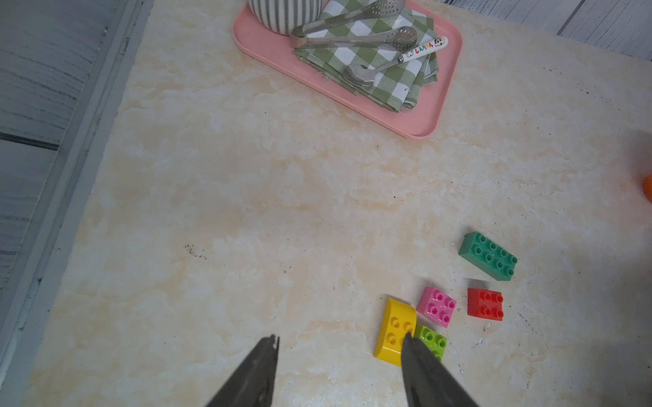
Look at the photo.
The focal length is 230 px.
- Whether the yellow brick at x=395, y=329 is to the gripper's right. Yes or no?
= yes
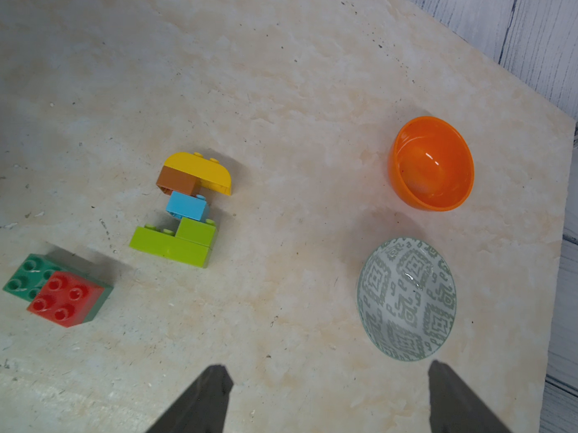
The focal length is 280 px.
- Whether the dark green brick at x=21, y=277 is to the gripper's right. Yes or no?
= no
